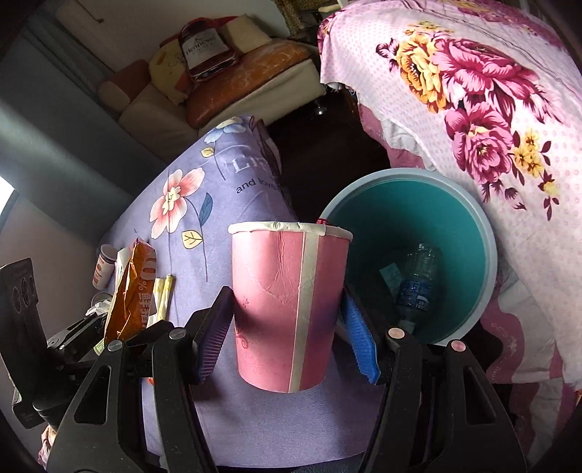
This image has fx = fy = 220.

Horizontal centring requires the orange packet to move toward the right.
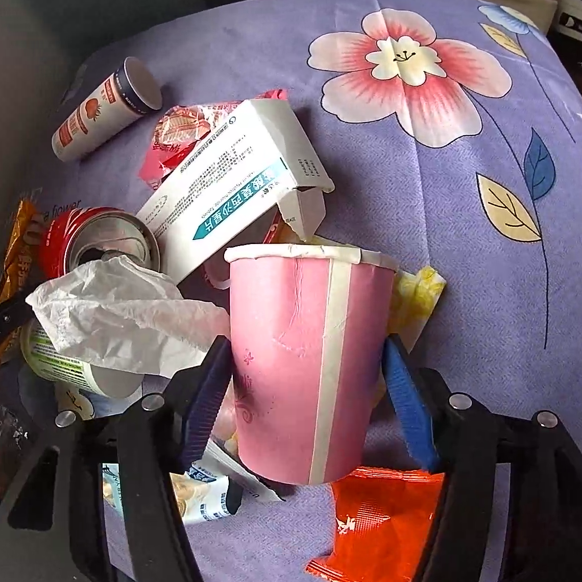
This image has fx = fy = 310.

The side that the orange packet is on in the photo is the right.
